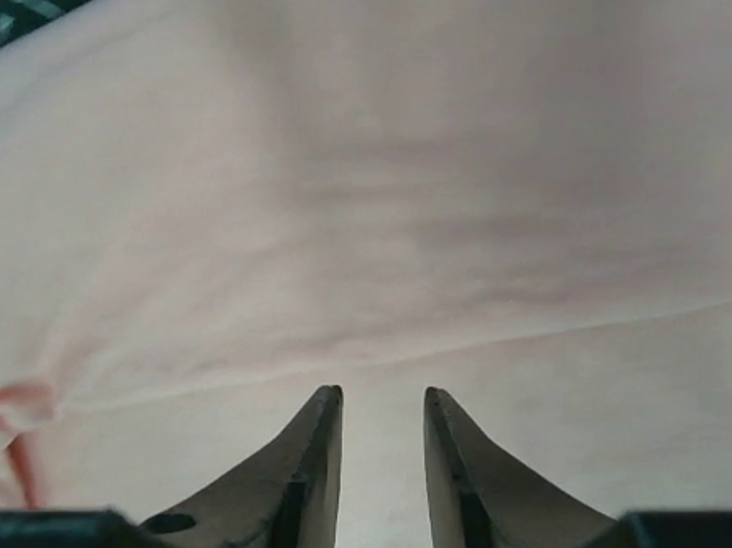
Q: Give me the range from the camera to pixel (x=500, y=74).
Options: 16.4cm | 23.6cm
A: 16.4cm
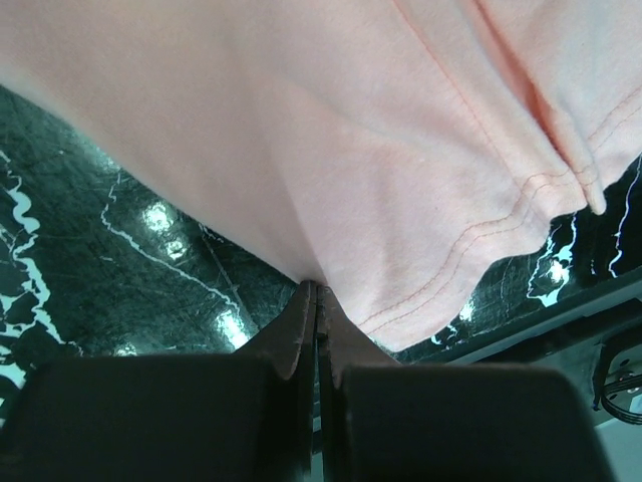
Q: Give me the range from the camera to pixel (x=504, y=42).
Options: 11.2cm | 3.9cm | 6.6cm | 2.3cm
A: 11.2cm
